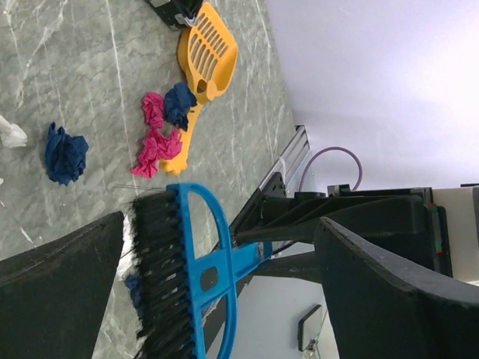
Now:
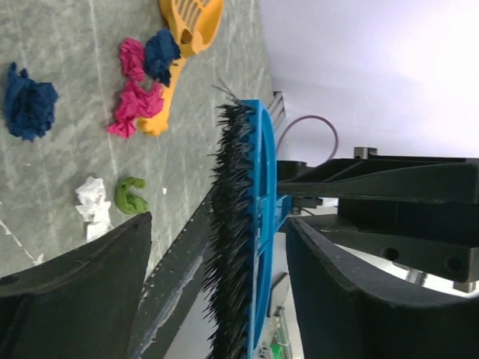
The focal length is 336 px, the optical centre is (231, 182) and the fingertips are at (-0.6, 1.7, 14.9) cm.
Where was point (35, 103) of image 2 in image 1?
[69, 154]
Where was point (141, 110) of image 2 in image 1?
[161, 153]
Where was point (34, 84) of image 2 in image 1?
[69, 138]
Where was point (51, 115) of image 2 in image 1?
[83, 163]
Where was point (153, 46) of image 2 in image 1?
[171, 97]
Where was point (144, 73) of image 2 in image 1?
[163, 121]
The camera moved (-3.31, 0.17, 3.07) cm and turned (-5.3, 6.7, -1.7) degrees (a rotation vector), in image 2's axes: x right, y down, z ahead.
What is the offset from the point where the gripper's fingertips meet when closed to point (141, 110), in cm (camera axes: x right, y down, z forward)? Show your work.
Match in image 1: (161, 153)
Lens distortion: small
Without the rotation = (161, 153) rotated by (5.3, -6.7, 1.7) degrees = (119, 117)
Parallax in x = 119 − 141 = -22 px
Pixels from centre = 119 − 231 = -112 px
Depth = (focal length × move right − pixels from centre × move ahead) ÷ parallax = (336 × (-3.31) − (-112) × 3.07) ÷ (-22) = (-1112.16 − (-343.84)) ÷ (-22) = -768.32 ÷ (-22) = 34.9 cm
Right of the camera = (x − centre x) × depth ÷ focal length = (141 − 231) × 34.9 ÷ 336 = -9.3 cm
Down from the camera = (y − centre y) × depth ÷ focal length = (110 − 182) × 34.9 ÷ 336 = -7.5 cm
Offset = (right, down, depth) − fingertips = (-9.3, -7.5, 34.9) − (-0.6, 1.7, 14.9) = (-8.7, -9.2, 20.0) cm
Would closing now pinch that exact spot? no
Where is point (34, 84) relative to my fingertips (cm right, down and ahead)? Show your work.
Match in image 1: (69, 138)
Lens distortion: small
Without the rotation = (69, 138) rotated by (5.3, -6.7, 1.7) degrees = (16, 96)
Parallax in x = 16 − 34 = -18 px
Pixels from centre = 16 − 231 = -215 px
Depth = (focal length × move right − pixels from centre × move ahead) ÷ parallax = (336 × (-3.31) − (-215) × 3.07) ÷ (-18) = (-1112.16 − (-660.05)) ÷ (-18) = -452.11 ÷ (-18) = 25.1 cm
Right of the camera = (x − centre x) × depth ÷ focal length = (34 − 231) × 25.1 ÷ 336 = -14.7 cm
Down from the camera = (y − centre y) × depth ÷ focal length = (84 − 182) × 25.1 ÷ 336 = -7.3 cm
Offset = (right, down, depth) − fingertips = (-14.7, -7.3, 25.1) − (-0.6, 1.7, 14.9) = (-14.1, -9.0, 10.2) cm
Would closing now pinch that exact spot? no
